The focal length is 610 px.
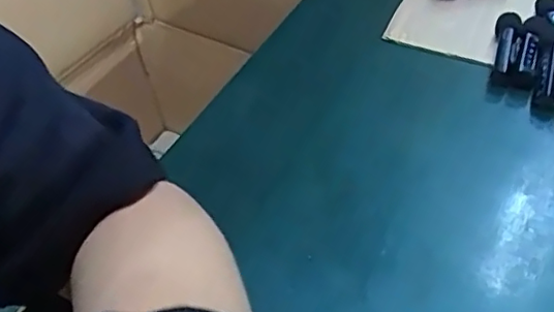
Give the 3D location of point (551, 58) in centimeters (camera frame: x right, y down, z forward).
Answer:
(19.3, -6.9, 40.4)

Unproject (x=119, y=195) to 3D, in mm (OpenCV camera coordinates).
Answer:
(-63, 16, 275)

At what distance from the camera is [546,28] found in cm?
42.4

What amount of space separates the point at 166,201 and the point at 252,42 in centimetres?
57.2

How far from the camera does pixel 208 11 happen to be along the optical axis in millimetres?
836

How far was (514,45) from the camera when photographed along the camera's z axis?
1.395 ft

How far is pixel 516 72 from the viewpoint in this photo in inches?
15.80

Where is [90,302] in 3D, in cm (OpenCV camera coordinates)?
(-7.3, 5.9, 27.3)

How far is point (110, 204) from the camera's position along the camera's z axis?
10.68 inches

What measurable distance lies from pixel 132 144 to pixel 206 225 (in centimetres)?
5.6

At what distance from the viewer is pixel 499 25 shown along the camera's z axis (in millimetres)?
437

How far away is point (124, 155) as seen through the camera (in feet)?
0.965

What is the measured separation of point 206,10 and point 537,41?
0.512 meters

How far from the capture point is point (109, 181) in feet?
0.913

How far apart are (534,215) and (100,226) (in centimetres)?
23.7

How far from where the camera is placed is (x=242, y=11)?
31.46 inches
